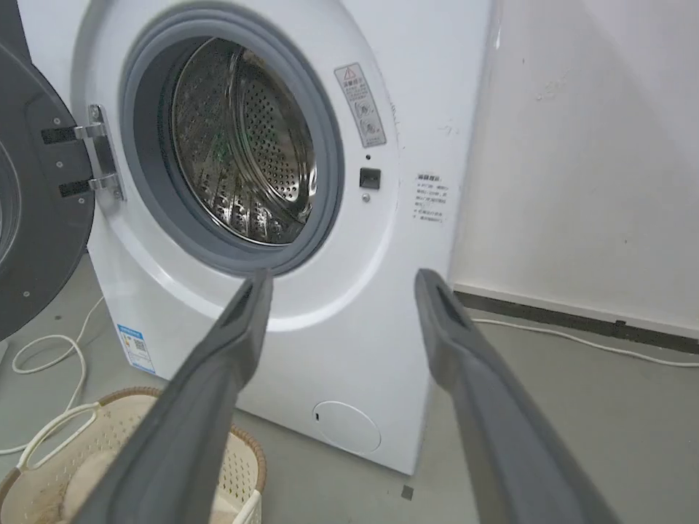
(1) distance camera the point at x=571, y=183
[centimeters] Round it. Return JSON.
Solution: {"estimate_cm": 77}
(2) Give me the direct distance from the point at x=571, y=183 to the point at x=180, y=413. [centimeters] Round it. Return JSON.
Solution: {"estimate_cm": 89}
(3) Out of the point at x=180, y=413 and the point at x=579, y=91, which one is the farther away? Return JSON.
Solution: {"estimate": "point at x=579, y=91"}
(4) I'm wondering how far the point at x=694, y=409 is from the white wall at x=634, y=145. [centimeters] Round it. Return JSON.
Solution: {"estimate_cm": 53}
